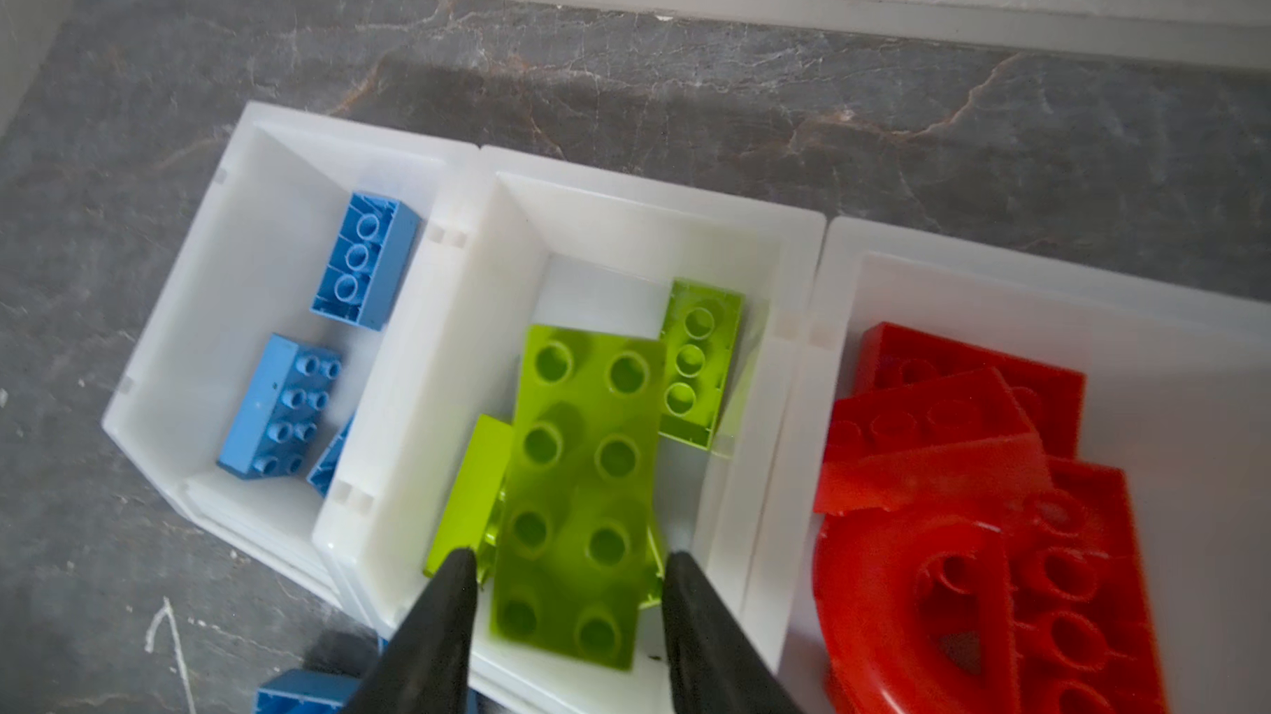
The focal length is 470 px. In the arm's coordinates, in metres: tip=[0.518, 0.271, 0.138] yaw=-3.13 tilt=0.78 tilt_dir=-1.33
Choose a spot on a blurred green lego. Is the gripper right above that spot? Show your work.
Blurred green lego: at (582, 501)
Going straight down, the gripper lands at: (566, 572)
Offset right in the image: about 0.005 m
Offset up in the image: about 0.013 m
Image right, in the arm's axes = (cos(yaw), sin(yaw)) = (cos(-3.13), sin(-3.13)) = (-1.000, -0.012)
Image up, in the arm's axes = (-sin(yaw), cos(yaw)) = (0.012, -1.000)
Move = offset right * image right + offset up * image up = 0.005 * (-1.000, -0.012) + 0.013 * (0.012, -1.000) = (-0.005, -0.013) m
New position = tip + move = (0.518, 0.271) + (-0.005, -0.013) = (0.513, 0.258) m
Distance to move = sqrt((-0.005)^2 + (-0.013)^2) = 0.014 m
Lined up (within 0.02 m)? 0.014 < 0.02, so yes
